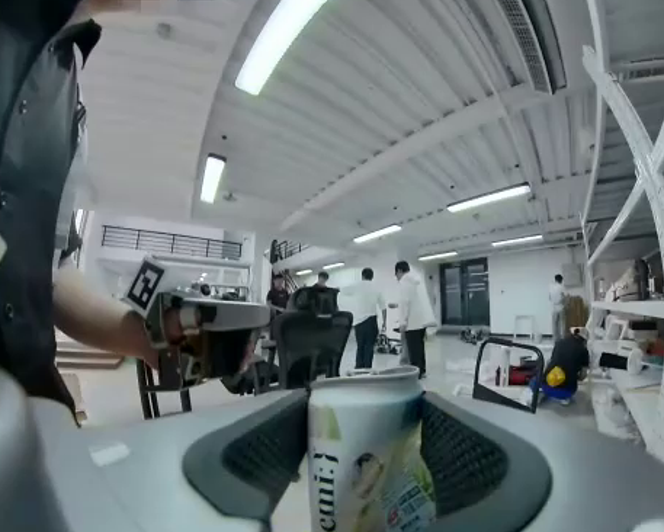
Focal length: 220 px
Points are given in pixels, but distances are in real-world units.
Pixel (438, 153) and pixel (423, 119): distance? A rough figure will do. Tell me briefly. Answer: Best guess: 2 feet.
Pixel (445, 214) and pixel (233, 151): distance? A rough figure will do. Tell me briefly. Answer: Best guess: 12 feet.
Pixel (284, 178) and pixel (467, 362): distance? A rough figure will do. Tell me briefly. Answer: Best guess: 13 feet.
